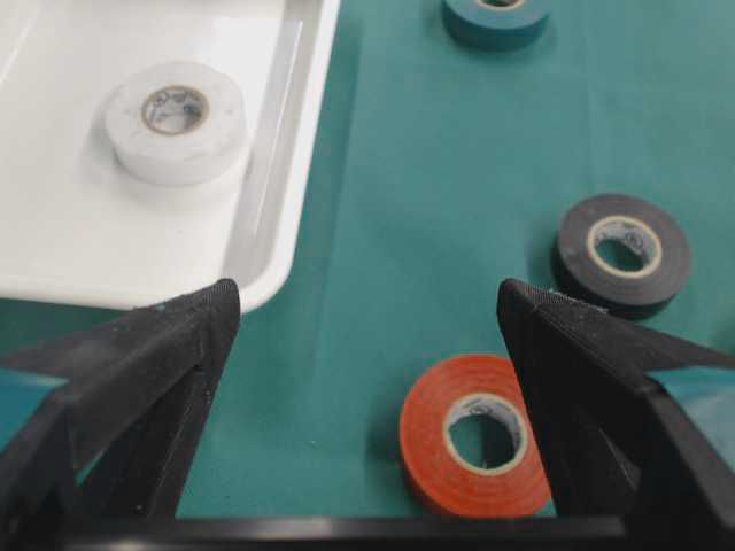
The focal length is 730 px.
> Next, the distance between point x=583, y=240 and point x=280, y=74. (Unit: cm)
It's about 20.8 centimeters.
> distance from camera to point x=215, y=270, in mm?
About 373 millimeters from the camera.
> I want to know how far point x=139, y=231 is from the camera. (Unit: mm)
Close to 384 millimeters.
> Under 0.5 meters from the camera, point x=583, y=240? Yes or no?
yes
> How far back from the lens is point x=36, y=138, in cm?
Depth: 41.5 centimeters.
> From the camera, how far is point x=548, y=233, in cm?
Roughly 39.2 centimeters from the viewpoint.
